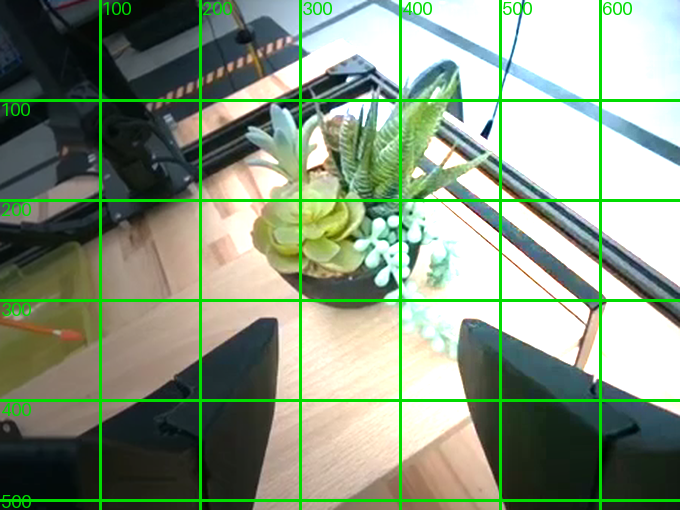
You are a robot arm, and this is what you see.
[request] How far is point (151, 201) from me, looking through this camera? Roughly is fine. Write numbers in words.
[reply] six hundred sixty-five millimetres
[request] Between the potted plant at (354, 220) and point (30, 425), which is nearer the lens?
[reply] the potted plant at (354, 220)
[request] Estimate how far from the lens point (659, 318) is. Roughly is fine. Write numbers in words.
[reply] four hundred twenty-one millimetres
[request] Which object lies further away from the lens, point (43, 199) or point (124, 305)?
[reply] point (43, 199)
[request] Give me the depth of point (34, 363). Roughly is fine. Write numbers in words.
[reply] five hundred forty-two millimetres
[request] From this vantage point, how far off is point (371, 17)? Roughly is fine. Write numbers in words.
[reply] two thousand seven hundred thirty-seven millimetres
